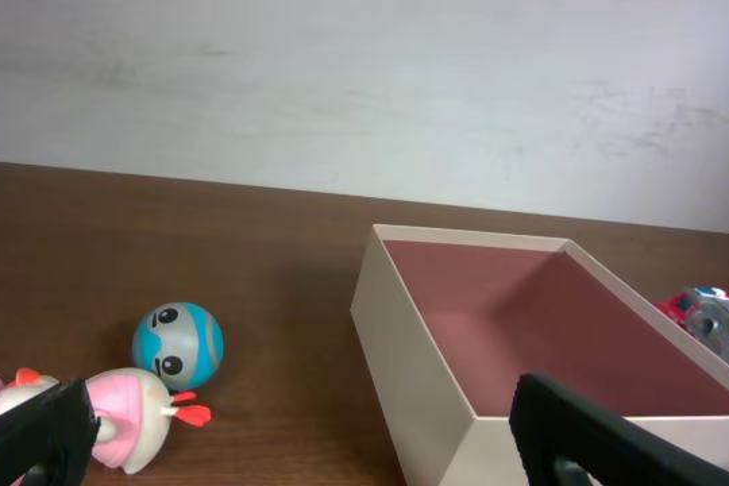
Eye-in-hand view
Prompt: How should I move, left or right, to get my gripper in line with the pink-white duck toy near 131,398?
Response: My answer: left.

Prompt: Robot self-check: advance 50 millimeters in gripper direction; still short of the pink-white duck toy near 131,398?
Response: Yes

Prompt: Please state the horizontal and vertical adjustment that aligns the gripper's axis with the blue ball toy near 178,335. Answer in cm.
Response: The sideways and vertical offset from the gripper's axis to the blue ball toy near 178,335 is 8.0 centimeters to the left and 9.8 centimeters down.

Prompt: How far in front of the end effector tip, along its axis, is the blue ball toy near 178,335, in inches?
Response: Approximately 5.8 inches.

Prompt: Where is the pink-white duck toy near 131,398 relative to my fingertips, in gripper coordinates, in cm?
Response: Shift 9.4 centimeters to the left, 10.5 centimeters down and 10.2 centimeters forward.

